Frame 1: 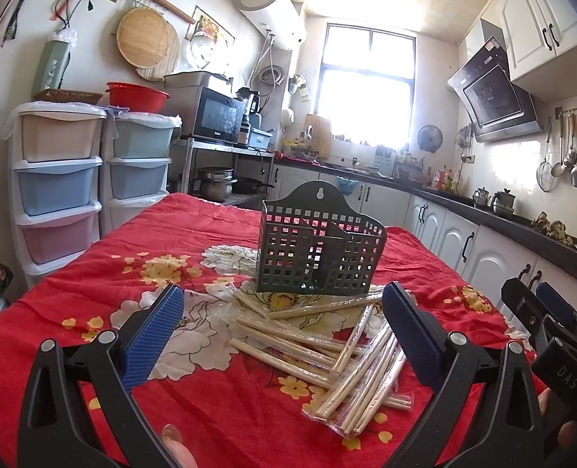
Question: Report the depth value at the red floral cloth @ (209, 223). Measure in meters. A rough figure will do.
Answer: 0.6m

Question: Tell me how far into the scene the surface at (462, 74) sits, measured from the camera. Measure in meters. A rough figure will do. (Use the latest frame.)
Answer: 1.2m

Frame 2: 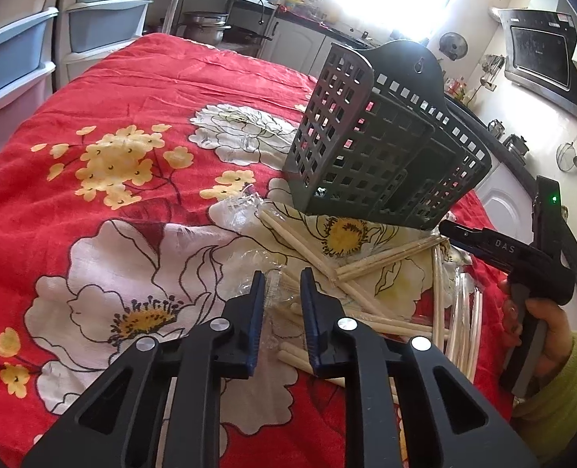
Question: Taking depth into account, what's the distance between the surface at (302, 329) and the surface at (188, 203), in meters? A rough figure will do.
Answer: 0.1m

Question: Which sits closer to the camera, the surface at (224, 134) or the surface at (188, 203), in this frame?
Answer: the surface at (188, 203)

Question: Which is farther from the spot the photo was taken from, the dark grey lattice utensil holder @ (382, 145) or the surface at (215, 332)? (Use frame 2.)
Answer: the dark grey lattice utensil holder @ (382, 145)

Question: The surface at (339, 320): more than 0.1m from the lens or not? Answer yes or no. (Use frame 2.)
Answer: no

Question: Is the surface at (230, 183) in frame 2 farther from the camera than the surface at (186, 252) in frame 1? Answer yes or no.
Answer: no

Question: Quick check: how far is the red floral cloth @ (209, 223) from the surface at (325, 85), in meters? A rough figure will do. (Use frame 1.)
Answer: 2.6m

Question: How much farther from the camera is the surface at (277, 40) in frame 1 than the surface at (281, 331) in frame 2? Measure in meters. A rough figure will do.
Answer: 1.7m

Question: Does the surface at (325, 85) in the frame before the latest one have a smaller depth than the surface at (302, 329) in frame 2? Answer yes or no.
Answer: no

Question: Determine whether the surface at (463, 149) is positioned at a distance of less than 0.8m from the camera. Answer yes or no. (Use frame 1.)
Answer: no

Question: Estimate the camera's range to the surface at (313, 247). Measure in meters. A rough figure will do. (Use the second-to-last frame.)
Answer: 0.3m

